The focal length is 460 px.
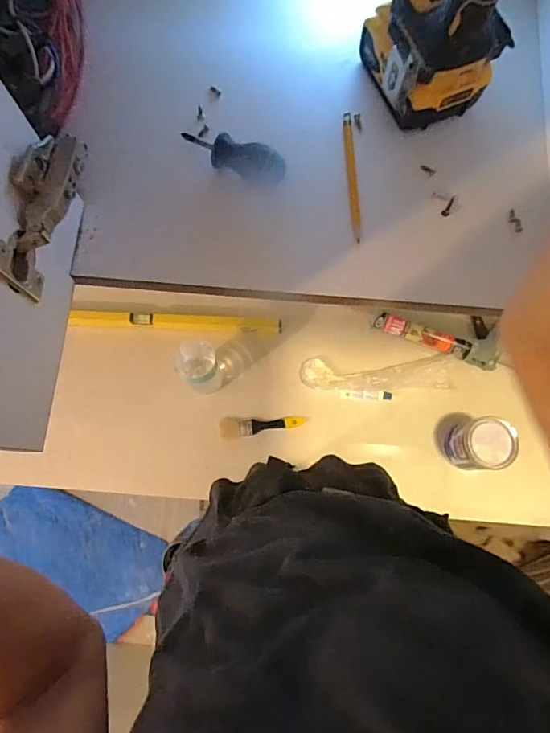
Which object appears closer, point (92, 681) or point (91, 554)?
point (92, 681)

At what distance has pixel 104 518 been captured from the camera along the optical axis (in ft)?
5.730

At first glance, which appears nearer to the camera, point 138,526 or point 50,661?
point 50,661

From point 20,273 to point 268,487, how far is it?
31.1 centimetres

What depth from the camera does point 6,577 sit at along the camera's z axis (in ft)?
0.835

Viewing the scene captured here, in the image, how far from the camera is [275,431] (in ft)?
3.182

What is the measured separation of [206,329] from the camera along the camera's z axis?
3.348ft

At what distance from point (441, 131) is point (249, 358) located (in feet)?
2.131

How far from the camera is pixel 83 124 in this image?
425 millimetres

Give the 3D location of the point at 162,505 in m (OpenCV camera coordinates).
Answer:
(-0.430, 0.528, 1.743)

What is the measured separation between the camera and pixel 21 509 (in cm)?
172.6

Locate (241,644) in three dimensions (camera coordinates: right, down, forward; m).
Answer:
(-0.018, 0.148, 0.244)

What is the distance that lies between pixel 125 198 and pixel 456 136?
318 mm

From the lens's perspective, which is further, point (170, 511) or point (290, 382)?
point (170, 511)

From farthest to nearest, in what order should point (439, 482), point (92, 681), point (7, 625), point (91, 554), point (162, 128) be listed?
point (91, 554)
point (439, 482)
point (162, 128)
point (92, 681)
point (7, 625)

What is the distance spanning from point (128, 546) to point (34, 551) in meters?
0.342

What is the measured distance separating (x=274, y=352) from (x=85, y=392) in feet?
1.364

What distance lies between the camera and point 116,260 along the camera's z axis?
414 millimetres

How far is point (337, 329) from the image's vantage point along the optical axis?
1021mm

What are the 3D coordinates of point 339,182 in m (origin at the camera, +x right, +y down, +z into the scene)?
(0.061, -0.175, 0.434)

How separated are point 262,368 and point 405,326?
1.072 ft

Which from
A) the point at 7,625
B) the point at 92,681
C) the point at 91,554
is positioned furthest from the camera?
the point at 91,554

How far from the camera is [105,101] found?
436 millimetres
